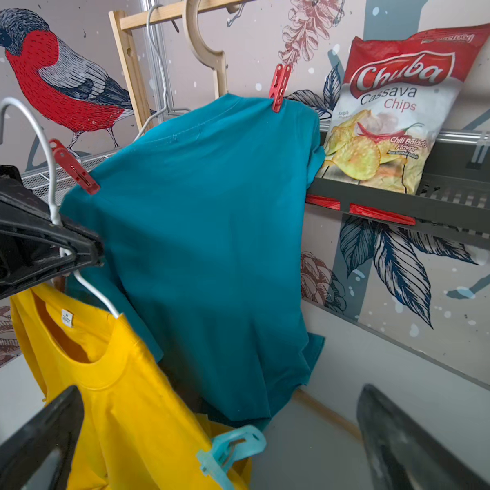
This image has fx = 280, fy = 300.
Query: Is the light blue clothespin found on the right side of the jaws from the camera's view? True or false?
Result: true
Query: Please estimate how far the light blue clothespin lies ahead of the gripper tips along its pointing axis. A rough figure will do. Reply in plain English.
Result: Around 0.03 m to go.
